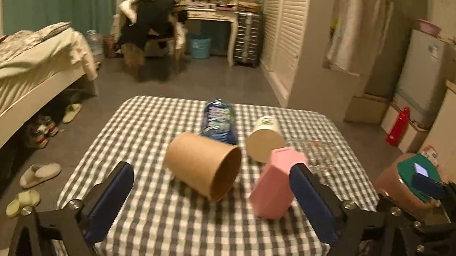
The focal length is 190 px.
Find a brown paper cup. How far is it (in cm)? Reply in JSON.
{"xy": [204, 164], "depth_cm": 23.2}
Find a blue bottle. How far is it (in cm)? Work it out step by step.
Location: (218, 122)
Endpoints: (203, 119), (235, 123)
Size in the image = sqrt((235 - 203)^2 + (123 - 119)^2) = 32 px
Physical size: about 5.8 cm
Depth = focal length * physical size / size in the image = 190 * 5.8 / 32 = 34.4 cm
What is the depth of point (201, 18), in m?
2.145
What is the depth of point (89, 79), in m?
1.385
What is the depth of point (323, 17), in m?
1.039
